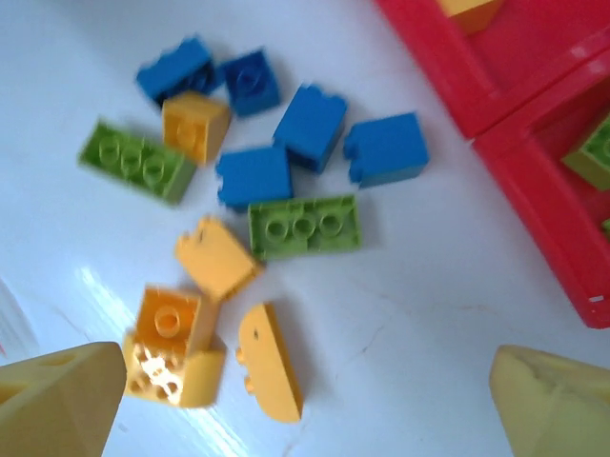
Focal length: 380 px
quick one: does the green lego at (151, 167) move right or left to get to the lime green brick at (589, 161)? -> right
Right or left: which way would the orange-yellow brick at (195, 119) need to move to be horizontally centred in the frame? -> right
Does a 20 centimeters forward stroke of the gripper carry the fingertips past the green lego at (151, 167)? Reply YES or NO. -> YES
